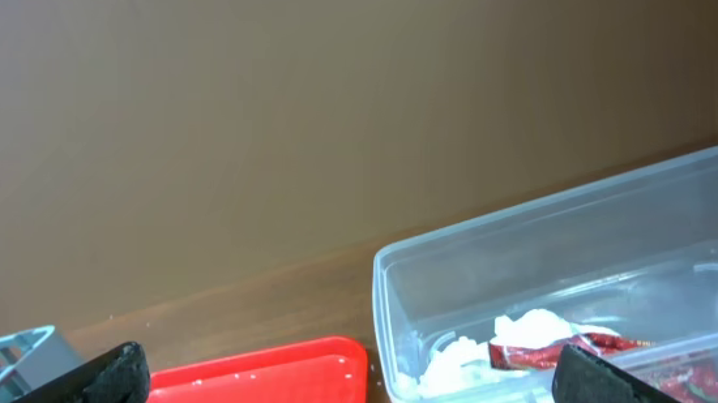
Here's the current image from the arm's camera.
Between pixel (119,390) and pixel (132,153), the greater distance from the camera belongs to pixel (132,153).
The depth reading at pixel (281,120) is 22.6 in.
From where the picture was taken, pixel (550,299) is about 15.6 in away.
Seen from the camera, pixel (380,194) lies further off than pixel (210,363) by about 6.3 in.
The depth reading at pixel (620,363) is 8.0 in.
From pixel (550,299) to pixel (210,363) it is 14.0 in.
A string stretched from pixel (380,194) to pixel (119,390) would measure 21.3 in.
